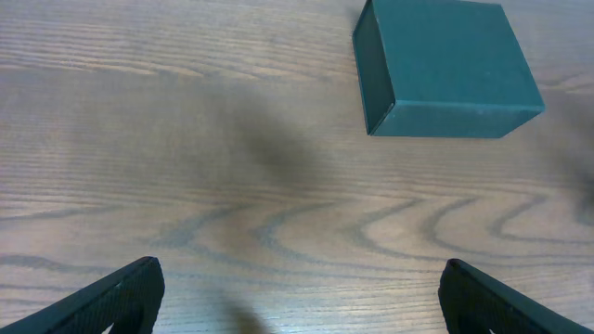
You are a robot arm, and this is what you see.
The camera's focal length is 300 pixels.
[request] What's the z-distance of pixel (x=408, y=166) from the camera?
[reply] 16.0 in
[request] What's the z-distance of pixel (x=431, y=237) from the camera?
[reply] 14.8 in
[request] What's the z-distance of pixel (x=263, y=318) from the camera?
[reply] 12.3 in
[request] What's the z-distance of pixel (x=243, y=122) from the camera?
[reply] 15.5 in
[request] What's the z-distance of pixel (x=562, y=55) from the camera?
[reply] 21.4 in
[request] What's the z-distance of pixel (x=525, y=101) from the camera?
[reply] 14.4 in
